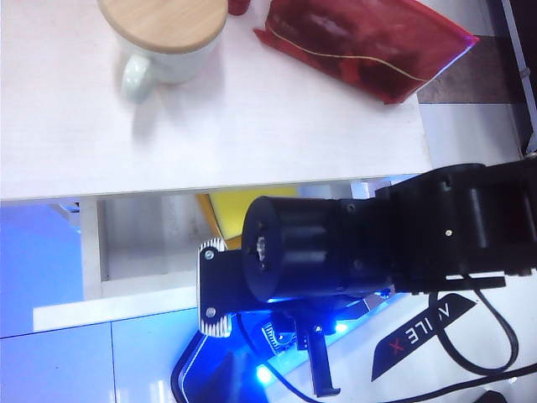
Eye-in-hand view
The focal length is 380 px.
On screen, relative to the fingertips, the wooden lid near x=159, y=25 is higher.
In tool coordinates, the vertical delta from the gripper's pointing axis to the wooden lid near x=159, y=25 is 5.5 cm up.
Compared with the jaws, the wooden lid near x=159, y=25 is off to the left.
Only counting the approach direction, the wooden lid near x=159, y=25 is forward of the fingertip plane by 27.0 cm.
